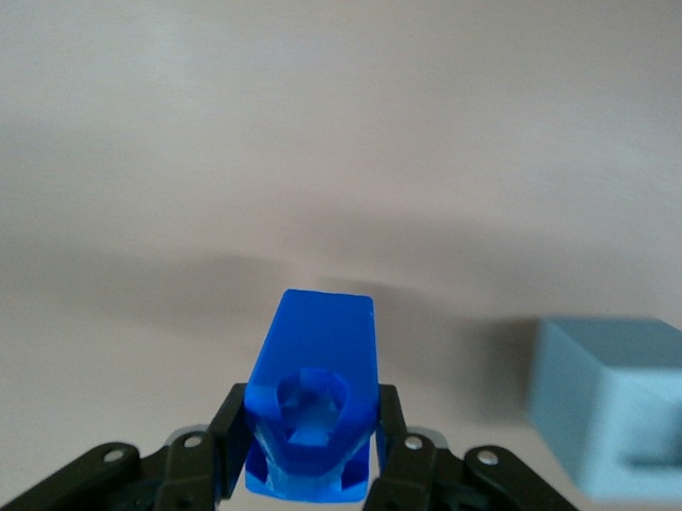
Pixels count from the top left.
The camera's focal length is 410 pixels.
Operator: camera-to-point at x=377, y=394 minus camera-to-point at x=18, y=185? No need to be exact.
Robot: about -14 cm
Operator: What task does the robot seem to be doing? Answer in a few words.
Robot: Gripping a blue block
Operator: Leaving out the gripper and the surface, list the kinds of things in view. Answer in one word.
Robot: Blocks
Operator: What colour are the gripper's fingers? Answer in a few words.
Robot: Black, with silver screws
